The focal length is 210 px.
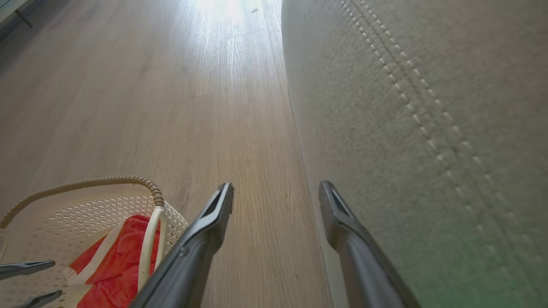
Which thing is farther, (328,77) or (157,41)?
(157,41)

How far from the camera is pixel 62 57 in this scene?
37.00 inches

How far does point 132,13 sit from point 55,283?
48.87 inches

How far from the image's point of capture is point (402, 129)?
94mm

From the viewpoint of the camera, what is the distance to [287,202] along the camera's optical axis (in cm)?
42.4

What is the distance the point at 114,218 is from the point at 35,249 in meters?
0.138

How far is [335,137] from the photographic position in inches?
5.84

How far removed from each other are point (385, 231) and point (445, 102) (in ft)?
0.198

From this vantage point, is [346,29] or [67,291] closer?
[346,29]

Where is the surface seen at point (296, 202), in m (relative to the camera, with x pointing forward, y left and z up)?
(0.421, -0.045, -0.097)

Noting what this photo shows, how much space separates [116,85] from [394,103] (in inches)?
35.87

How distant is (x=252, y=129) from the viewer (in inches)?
21.07

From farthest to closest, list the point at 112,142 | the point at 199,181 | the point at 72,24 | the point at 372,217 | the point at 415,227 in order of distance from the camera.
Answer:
the point at 72,24 → the point at 112,142 → the point at 199,181 → the point at 372,217 → the point at 415,227

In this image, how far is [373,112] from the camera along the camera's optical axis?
11.1 centimetres

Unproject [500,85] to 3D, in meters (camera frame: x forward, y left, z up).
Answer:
(0.073, -0.082, 0.025)

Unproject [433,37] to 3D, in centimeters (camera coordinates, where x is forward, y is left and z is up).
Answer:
(9.6, -7.4, 5.4)

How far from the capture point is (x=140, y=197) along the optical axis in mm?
331

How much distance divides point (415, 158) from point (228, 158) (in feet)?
1.460

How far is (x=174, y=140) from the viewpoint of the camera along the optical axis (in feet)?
1.824

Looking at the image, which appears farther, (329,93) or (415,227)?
(329,93)

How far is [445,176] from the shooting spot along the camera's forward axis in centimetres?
7.6

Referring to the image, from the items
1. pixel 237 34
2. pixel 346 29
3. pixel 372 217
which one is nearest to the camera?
pixel 372 217
